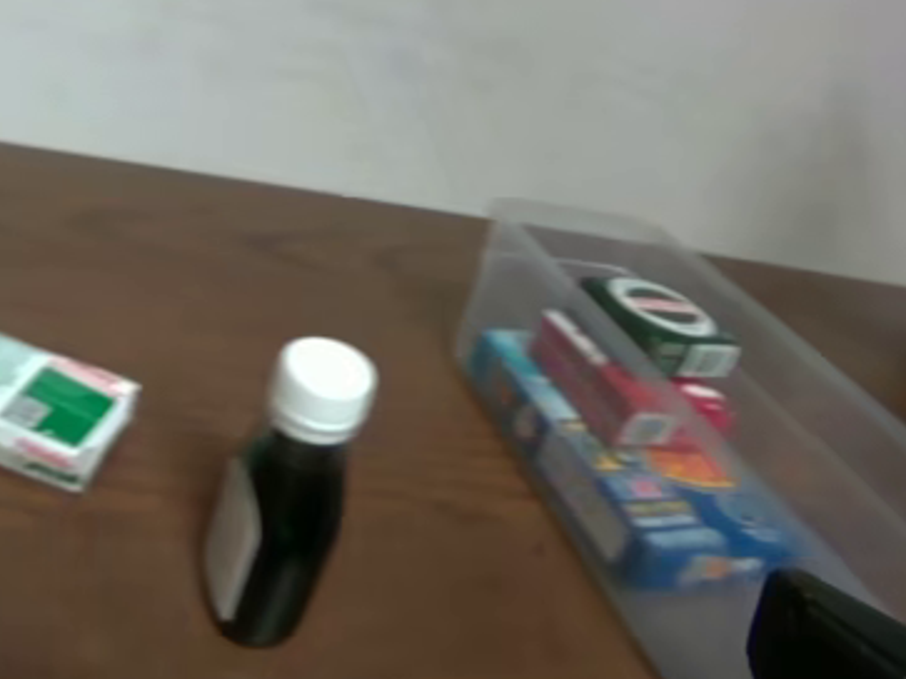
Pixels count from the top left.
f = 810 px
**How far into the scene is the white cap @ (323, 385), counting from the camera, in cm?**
Close to 24.4 centimetres.

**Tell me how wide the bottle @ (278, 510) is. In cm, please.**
Probably around 4.0 centimetres.

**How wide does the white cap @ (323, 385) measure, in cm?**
That'd be about 3.1 centimetres.

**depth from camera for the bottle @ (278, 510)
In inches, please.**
Approximately 10.2 inches.

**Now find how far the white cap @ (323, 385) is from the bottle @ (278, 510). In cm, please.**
Approximately 4.7 centimetres.

